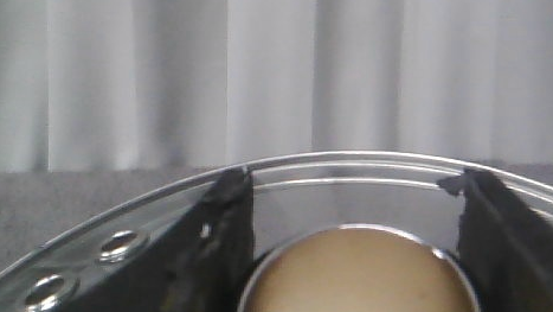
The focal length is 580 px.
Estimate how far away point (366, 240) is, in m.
0.100
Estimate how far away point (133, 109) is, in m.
0.621
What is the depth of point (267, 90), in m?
0.619
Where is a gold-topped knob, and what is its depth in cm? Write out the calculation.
Position in the image: (349, 304)
Opposite edges: (240, 303), (476, 303)
Size in pixels = 476 - 240 = 236 px
Real size ≈ 3.7 cm
Distance = focal length * real size / size in pixels = 580 * 3.7 / 236 = 9.1 cm
